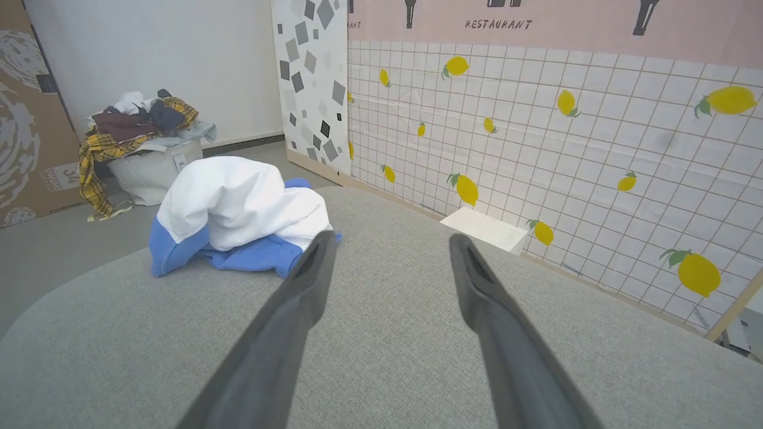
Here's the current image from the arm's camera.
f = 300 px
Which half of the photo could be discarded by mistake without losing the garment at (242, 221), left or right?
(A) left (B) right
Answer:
(B) right
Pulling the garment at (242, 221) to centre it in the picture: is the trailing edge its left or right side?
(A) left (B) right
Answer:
(A) left
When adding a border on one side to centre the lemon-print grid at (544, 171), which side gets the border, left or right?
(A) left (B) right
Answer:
(B) right
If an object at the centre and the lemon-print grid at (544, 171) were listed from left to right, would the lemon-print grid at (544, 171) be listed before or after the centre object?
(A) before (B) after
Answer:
(B) after
